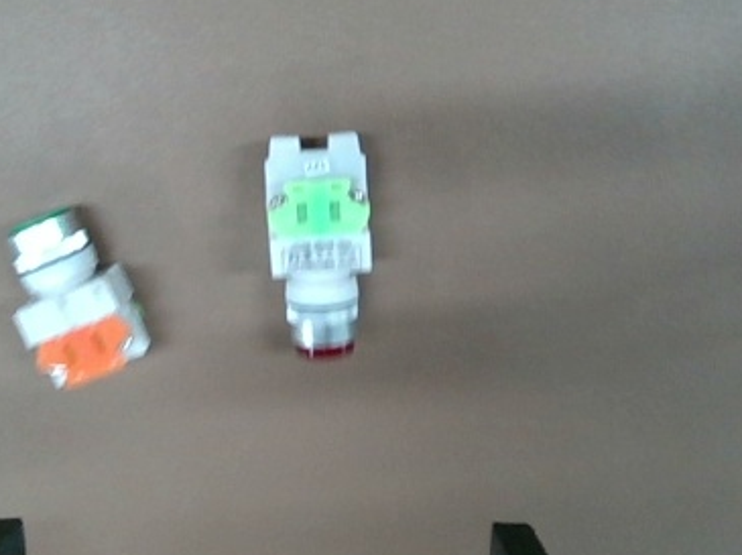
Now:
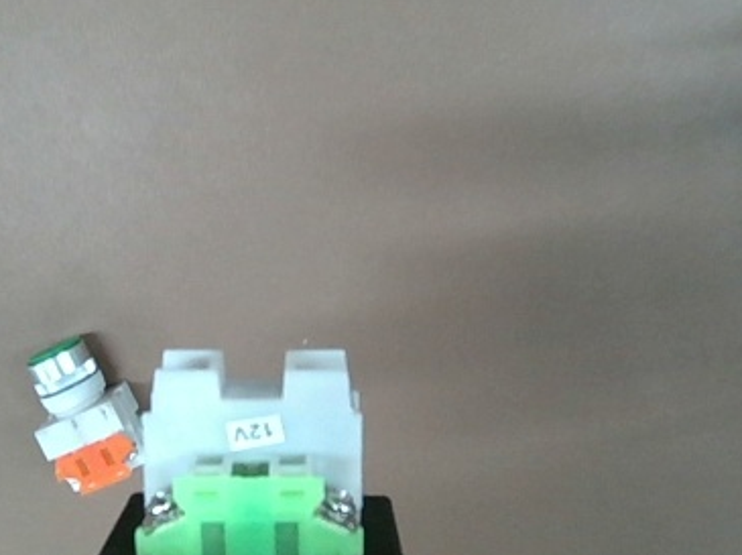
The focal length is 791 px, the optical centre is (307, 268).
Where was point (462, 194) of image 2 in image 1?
[508, 58]
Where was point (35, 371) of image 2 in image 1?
[15, 242]
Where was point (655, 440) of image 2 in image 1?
[701, 343]
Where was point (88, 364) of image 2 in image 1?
[79, 236]
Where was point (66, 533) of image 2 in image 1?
[45, 440]
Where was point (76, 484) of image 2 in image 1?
[61, 375]
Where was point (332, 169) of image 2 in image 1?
[364, 23]
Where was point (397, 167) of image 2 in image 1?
[438, 24]
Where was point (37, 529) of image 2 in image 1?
[12, 433]
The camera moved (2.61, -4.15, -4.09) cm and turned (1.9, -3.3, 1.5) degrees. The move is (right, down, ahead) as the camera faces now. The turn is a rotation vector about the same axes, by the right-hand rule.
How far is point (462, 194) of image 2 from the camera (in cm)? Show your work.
Same point in image 1: (508, 58)
Lens distortion: small
Without the rotation = (508, 58) rotated by (-1.9, 3.3, -1.5) degrees = (550, 77)
Disparity in y = 77 - 194 = -117 px
Pixels from centre = 77 - 268 = -191 px
Depth = (focal length · move down - pixels from centre · move ahead) / disparity = (791 · (-4.15) - (-191) · (-4.09)) / (-117) = (-3282.65 - 781.19) / (-117) = -4063.84 / (-117) = 34.7 cm
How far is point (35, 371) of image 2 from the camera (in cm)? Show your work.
Same point in image 1: (15, 242)
Lens distortion: small
Without the rotation = (15, 242) rotated by (-1.9, 3.3, -1.5) degrees = (66, 275)
Disparity in y = 275 - 371 = -96 px
Pixels from centre = 275 - 268 = 7 px
Depth = (focal length · move down - pixels from centre · move ahead) / disparity = (791 · (-4.15) - 7 · (-4.09)) / (-96) = (-3282.65 - (-28.63)) / (-96) = -3254.02 / (-96) = 33.9 cm
